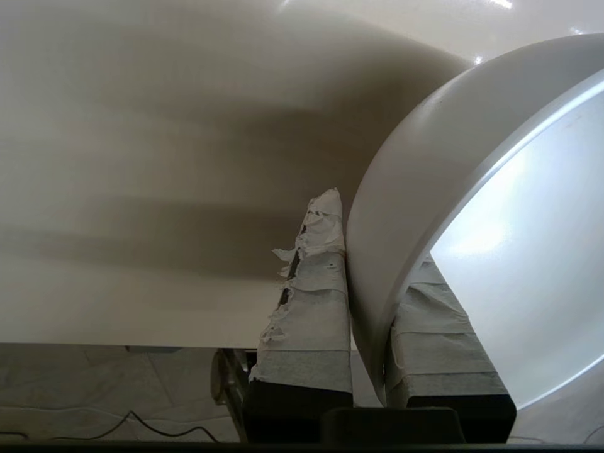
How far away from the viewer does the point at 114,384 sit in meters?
1.503

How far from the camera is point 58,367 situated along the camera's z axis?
1385mm

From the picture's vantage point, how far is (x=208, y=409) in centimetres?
175.5

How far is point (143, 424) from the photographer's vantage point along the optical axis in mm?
1688

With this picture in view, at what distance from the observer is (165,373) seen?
1541mm

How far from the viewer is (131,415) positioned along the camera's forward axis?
1647 millimetres

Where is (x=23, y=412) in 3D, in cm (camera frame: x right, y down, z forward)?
(-98.1, 65.7, 147.2)

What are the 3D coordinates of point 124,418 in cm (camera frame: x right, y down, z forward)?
(-70.7, 76.7, 164.6)

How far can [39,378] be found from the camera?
4.576 ft

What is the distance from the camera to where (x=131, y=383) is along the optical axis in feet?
4.997

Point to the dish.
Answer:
[548, 220]
